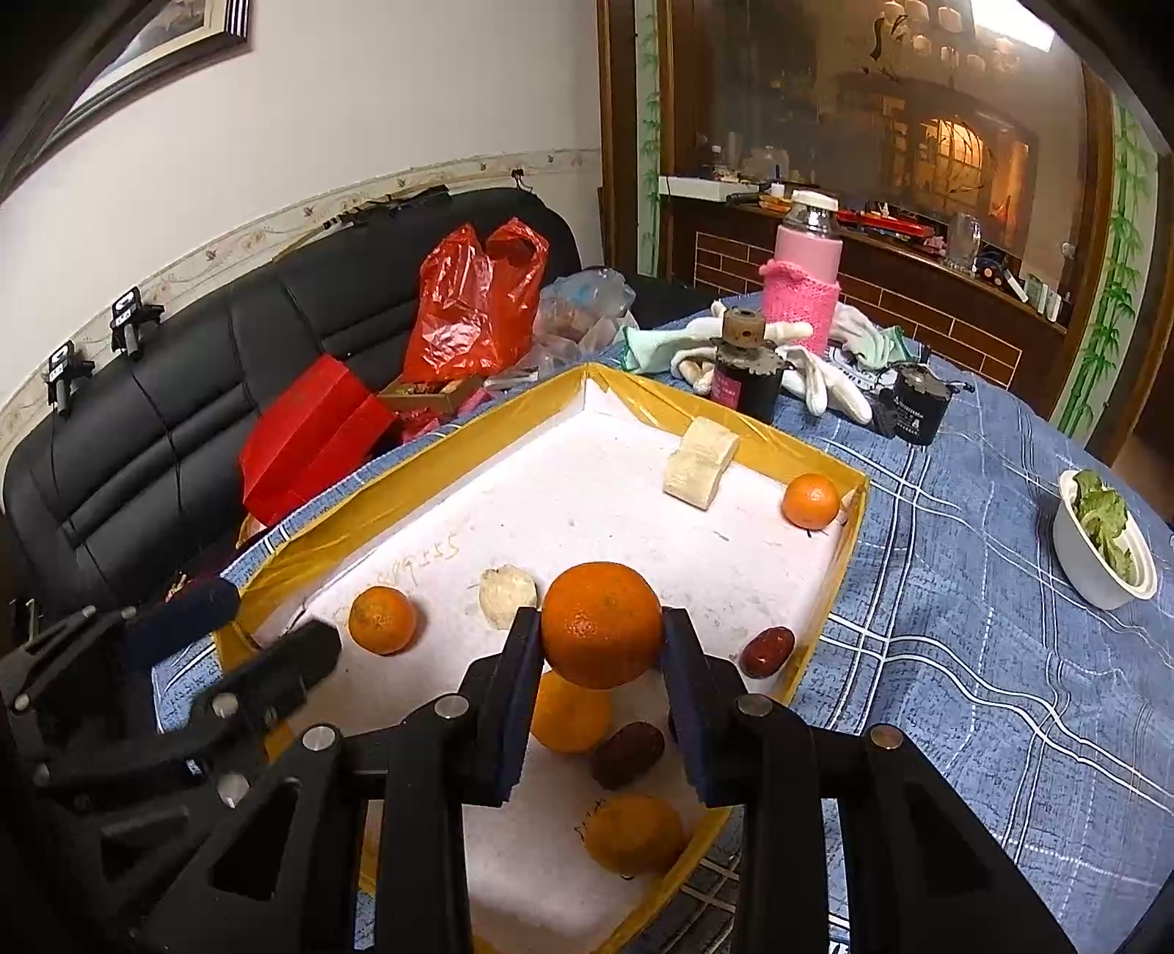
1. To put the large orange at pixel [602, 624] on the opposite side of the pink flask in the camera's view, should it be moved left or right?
Right.
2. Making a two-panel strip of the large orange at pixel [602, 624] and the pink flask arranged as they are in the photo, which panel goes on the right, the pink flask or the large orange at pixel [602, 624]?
The pink flask.
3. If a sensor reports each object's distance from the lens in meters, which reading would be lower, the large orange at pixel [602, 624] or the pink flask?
The large orange.
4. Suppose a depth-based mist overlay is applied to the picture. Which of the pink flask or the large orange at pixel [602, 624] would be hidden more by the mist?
The pink flask.
